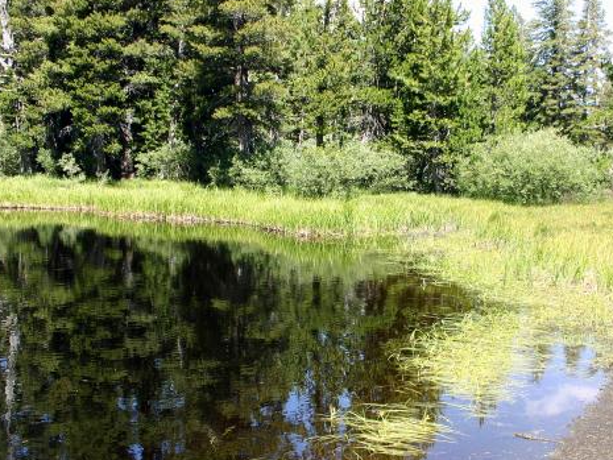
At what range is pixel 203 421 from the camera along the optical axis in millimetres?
8453

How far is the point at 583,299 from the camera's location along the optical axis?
44.5 feet

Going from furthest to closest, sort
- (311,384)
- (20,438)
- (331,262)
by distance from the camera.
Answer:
(331,262) → (311,384) → (20,438)

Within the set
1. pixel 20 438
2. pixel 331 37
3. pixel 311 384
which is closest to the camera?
pixel 20 438

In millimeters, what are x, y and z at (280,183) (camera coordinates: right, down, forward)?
(-1239, -2257, 35135)

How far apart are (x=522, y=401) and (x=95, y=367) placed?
627 cm

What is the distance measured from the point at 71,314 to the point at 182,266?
6.14 m

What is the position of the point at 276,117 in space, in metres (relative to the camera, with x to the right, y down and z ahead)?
(-1.51, -5.85, 37.50)

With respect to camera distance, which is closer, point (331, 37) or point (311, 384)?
point (311, 384)

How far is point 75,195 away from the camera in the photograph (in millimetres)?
36851

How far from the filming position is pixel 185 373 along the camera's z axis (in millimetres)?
10367

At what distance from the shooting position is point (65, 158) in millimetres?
44016

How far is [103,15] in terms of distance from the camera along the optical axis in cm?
4018

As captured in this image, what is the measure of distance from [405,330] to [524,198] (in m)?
21.4

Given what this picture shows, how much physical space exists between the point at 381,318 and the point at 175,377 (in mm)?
4666

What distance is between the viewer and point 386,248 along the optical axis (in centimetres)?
2292

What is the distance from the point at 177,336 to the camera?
12634mm

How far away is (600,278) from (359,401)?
7.81m

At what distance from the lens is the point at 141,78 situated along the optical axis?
131 feet

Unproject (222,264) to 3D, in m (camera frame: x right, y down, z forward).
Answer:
(-2.41, 1.01, 20.70)

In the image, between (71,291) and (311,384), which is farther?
(71,291)

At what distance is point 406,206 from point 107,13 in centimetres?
2203

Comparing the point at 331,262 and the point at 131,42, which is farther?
the point at 131,42
